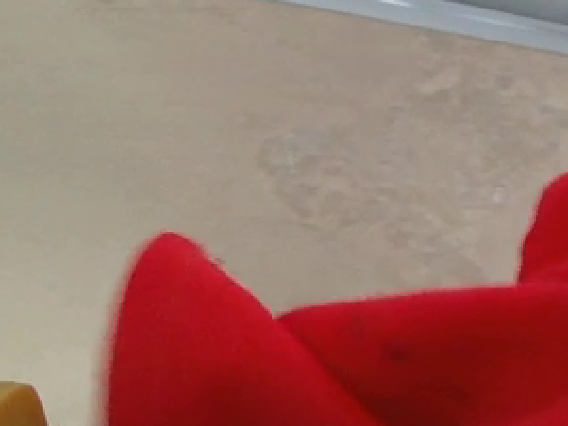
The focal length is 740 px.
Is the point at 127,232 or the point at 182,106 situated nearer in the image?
the point at 127,232

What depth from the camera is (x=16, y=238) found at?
0.436 m

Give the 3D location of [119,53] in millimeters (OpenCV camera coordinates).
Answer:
(-110, -109, 512)

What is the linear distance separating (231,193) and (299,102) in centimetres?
9.2

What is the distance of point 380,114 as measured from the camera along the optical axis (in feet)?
1.769

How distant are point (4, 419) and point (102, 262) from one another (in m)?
0.351

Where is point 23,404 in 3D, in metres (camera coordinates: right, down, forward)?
(-0.032, 0.023, 0.099)

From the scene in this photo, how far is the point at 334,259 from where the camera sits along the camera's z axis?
473mm

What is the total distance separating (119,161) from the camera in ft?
1.551

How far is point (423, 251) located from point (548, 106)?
0.195 meters

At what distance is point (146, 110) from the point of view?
0.494m

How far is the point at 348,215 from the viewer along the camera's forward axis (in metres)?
0.490

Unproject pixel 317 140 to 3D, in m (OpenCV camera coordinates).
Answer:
(0.024, -0.051, 0.514)

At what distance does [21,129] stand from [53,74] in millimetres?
46

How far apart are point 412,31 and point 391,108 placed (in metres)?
0.088

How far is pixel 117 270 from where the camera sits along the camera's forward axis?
1.441 feet

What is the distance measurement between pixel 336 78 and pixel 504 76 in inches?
5.95

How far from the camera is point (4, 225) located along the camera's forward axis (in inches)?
17.24

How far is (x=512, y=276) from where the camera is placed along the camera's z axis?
497mm
